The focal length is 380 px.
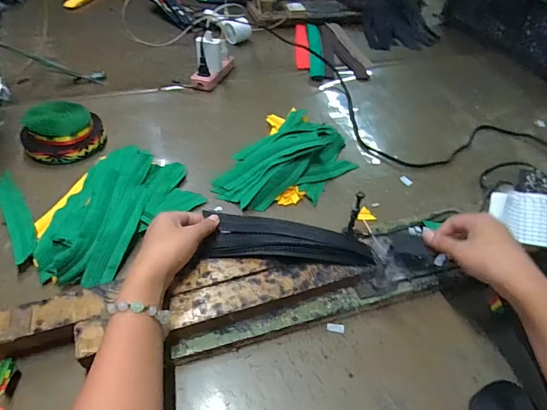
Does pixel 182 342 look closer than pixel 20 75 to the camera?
Yes

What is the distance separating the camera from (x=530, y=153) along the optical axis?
0.659 metres

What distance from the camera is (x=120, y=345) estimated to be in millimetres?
309

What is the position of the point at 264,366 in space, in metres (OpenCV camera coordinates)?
(-0.009, 0.168, 0.394)

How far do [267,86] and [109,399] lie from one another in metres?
0.687

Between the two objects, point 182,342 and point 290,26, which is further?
point 290,26

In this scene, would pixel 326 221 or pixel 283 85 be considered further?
pixel 283 85

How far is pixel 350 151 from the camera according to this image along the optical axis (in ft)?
2.156

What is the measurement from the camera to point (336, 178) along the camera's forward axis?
23.86 inches

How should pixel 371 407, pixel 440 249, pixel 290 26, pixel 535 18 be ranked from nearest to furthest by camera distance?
pixel 371 407 → pixel 440 249 → pixel 535 18 → pixel 290 26

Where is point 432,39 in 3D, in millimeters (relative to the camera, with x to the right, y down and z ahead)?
(453, -471, 1044)

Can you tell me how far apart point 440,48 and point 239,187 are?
2.577 feet

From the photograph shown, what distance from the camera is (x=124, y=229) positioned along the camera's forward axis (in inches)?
18.99

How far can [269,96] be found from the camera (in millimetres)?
810

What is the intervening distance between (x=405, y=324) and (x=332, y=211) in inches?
7.51

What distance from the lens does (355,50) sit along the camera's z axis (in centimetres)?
96.3

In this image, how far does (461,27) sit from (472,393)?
1070 millimetres

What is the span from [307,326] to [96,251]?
0.260m

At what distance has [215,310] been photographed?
394 millimetres

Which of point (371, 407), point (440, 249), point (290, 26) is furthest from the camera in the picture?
point (290, 26)

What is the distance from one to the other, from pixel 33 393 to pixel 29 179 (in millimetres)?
319

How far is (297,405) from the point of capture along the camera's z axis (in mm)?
369

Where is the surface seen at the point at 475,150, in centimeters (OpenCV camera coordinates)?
(37.0, -10.1, 66.7)
